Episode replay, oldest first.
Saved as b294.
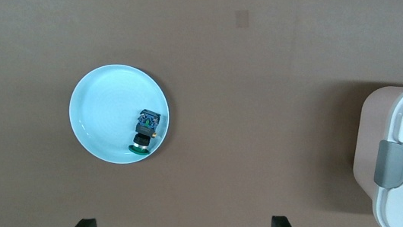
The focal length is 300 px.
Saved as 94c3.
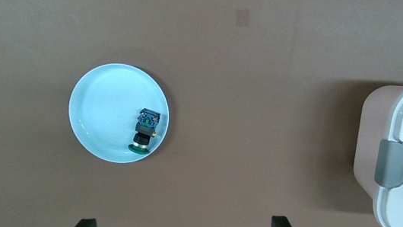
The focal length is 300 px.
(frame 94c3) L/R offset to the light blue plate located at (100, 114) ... Left 184 millimetres.
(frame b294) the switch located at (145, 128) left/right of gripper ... Left.
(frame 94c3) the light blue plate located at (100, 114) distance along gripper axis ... 388 millimetres.
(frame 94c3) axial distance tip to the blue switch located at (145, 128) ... 360 millimetres.
